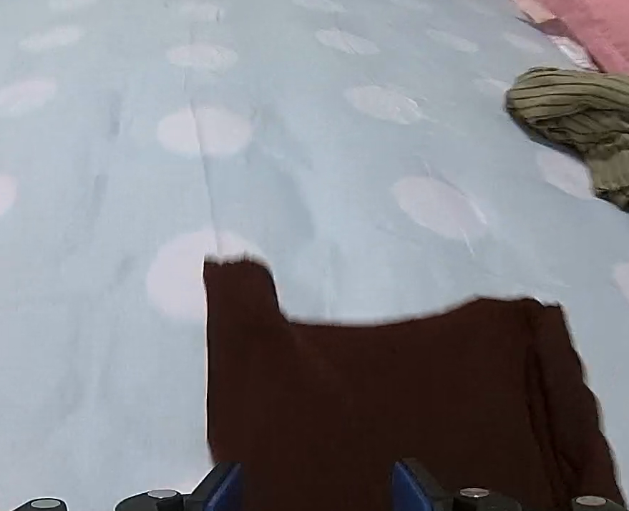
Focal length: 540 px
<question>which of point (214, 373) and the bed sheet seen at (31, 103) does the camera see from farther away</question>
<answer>bed sheet seen at (31, 103)</answer>
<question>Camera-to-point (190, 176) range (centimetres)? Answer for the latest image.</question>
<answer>35.6</answer>
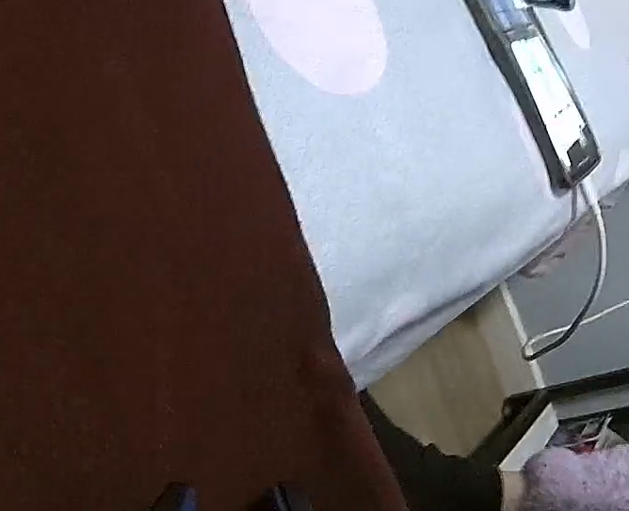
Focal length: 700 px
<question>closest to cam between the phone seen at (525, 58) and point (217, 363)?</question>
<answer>point (217, 363)</answer>
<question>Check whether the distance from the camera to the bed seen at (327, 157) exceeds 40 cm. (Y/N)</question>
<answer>N</answer>
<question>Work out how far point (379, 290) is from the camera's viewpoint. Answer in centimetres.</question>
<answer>22.5</answer>
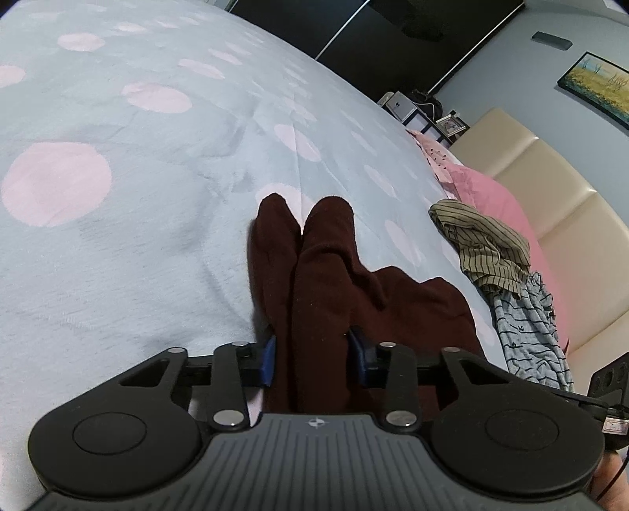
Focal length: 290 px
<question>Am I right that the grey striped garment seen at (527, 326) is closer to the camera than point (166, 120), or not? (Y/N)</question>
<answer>N</answer>
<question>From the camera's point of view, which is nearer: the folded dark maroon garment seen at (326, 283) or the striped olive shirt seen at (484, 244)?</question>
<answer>folded dark maroon garment</answer>
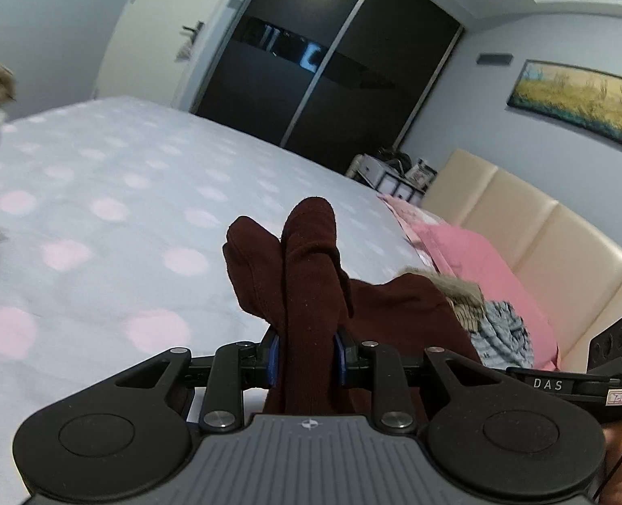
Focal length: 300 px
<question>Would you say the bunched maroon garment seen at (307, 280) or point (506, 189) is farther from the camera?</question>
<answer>point (506, 189)</answer>
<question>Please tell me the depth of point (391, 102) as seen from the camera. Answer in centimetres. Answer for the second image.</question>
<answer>25.6</answer>
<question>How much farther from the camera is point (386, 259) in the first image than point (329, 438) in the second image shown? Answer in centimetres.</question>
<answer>16.4</answer>
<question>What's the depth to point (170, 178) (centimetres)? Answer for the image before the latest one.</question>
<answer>17.3</answer>
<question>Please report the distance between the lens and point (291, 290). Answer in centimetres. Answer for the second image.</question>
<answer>17.9</answer>
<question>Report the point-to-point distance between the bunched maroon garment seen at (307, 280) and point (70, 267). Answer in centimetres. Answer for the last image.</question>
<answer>34.4</answer>
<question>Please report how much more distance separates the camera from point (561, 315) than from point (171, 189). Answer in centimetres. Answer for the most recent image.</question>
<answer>23.5</answer>
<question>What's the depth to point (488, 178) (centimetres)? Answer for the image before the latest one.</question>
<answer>87.4</answer>
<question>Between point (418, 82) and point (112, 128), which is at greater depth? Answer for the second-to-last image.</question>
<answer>point (418, 82)</answer>
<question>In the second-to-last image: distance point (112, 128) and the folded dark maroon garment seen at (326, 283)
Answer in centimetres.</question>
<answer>18.9</answer>
